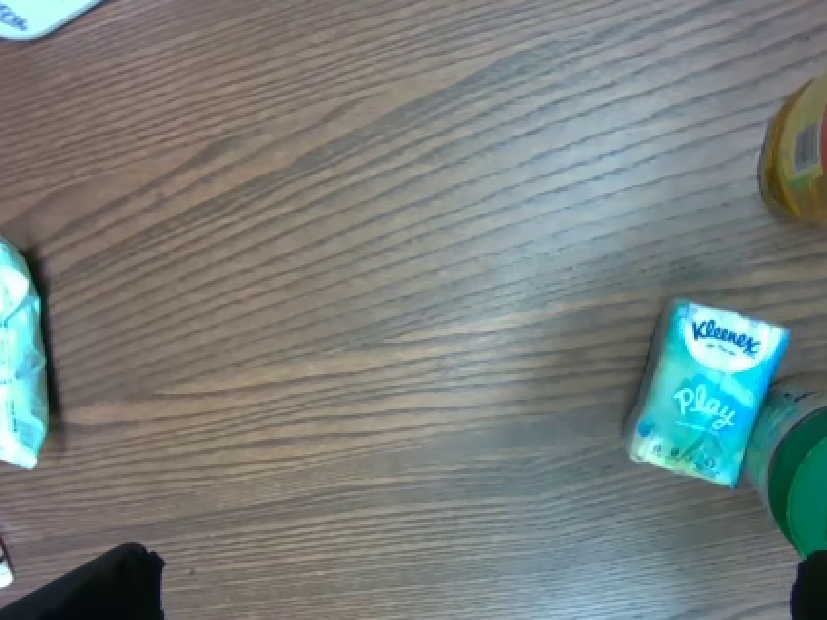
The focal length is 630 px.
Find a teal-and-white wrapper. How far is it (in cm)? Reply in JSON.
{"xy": [716, 353], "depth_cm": 26.5}
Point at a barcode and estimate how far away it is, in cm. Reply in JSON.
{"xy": [806, 137], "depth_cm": 22.4}
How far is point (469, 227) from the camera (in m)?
0.307
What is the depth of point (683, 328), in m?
0.266
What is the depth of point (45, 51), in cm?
33.3
